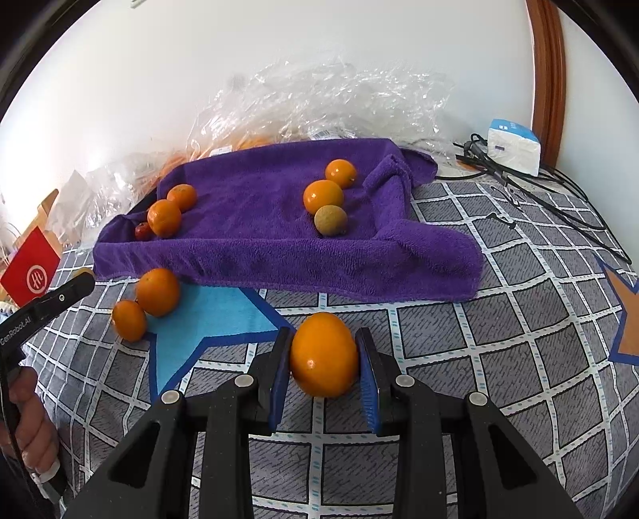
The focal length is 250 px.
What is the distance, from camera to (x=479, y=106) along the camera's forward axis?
328mm

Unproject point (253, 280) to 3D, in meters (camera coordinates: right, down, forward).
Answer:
(-0.049, 0.005, 0.165)

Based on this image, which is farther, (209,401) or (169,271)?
(169,271)

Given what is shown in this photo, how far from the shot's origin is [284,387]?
0.281ft

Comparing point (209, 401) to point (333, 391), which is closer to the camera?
point (209, 401)

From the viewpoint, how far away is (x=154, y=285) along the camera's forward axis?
0.151m

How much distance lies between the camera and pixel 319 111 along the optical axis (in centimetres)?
32.6

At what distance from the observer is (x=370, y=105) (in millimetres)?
308

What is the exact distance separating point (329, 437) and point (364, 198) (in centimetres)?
19.7

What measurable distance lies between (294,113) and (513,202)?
0.347m

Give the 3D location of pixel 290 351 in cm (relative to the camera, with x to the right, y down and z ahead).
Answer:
(-1.5, 3.4, 10.1)

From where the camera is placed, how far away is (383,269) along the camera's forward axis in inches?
5.41

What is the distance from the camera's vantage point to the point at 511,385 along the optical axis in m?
0.094

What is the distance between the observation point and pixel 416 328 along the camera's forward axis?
13.2cm

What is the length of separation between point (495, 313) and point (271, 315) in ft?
0.471

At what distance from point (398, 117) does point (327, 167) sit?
192 millimetres

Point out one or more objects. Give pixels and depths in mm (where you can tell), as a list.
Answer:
- smooth orange fruit (324, 354): 94 mm
- red card (30, 268)
- towel (280, 256): 146 mm
- brown fruit (330, 220): 182 mm
